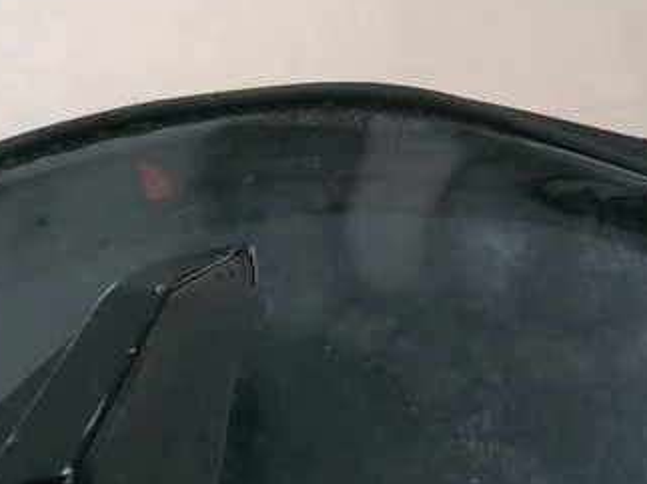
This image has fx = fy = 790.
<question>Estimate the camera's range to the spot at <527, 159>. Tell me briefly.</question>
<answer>Depth: 0.110 metres.</answer>
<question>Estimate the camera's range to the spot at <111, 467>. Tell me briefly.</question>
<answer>Depth: 0.066 metres.</answer>
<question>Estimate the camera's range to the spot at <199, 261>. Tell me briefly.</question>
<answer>Depth: 0.095 metres.</answer>
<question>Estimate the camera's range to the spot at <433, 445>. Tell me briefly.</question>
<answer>Depth: 0.101 metres.</answer>
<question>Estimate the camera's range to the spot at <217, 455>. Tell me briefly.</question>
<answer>Depth: 0.091 metres.</answer>
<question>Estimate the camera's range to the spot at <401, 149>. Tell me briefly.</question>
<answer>Depth: 0.115 metres.</answer>
